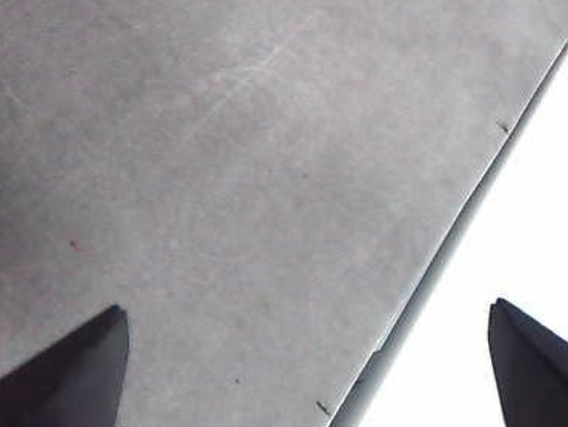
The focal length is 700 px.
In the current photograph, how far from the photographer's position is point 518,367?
4.17 inches

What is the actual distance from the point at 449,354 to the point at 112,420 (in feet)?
0.962

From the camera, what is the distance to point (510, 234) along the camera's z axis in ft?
1.390

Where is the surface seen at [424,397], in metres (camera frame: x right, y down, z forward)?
(0.073, 0.095, 0.370)

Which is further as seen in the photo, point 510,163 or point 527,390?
point 510,163

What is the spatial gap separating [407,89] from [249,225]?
14.1 cm

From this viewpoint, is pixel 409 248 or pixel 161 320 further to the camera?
pixel 409 248

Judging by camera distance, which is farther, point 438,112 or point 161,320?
point 438,112

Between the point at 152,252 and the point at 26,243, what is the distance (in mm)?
55

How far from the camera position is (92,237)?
0.321 m

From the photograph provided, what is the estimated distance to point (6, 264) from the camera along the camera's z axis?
303 millimetres

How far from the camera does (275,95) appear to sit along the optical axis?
0.380 meters

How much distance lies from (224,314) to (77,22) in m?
0.160

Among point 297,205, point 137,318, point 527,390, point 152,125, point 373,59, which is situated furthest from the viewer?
point 373,59

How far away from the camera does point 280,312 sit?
0.349 m

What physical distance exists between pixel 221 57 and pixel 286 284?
12.6cm

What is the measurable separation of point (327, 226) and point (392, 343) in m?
0.070

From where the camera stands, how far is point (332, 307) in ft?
1.188

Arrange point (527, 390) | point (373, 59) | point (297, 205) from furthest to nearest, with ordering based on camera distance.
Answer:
point (373, 59), point (297, 205), point (527, 390)

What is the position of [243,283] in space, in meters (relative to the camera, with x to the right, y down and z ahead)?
(-0.020, 0.034, 0.345)

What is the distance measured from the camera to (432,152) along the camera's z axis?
41.6 centimetres

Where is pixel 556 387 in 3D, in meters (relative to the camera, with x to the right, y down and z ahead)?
(0.036, 0.023, 0.094)

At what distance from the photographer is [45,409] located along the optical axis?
0.094 meters
